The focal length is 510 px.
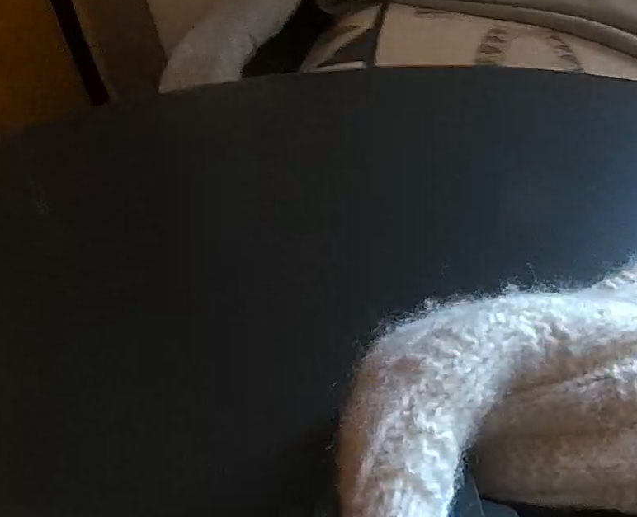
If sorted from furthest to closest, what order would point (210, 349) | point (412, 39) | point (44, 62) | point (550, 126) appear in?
point (44, 62) > point (412, 39) > point (550, 126) > point (210, 349)

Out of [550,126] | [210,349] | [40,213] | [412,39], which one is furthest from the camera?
[412,39]

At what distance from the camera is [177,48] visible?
17.11 inches

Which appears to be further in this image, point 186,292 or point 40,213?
point 40,213

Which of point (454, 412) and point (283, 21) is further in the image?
point (283, 21)

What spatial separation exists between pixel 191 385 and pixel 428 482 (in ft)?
0.319

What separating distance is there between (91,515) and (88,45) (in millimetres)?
873

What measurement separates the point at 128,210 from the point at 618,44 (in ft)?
1.611

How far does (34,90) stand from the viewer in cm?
72.1

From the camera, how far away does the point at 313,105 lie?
273mm

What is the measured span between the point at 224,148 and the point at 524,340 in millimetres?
197

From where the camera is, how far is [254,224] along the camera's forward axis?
21.1 centimetres

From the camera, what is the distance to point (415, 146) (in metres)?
0.228

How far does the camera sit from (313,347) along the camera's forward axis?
0.161m

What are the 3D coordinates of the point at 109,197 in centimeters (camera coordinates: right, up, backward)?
(-11.3, 3.5, -25.7)

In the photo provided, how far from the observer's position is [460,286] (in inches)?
6.52

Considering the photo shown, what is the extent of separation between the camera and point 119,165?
27.8cm

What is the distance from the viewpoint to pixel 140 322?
187 mm

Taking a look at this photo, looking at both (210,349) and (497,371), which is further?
(210,349)

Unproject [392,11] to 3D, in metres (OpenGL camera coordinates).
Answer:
(0.076, 0.292, -0.542)

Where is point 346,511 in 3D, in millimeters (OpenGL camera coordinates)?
(4, -48, -89)

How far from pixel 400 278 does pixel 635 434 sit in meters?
0.096

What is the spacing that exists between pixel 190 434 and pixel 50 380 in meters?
0.073
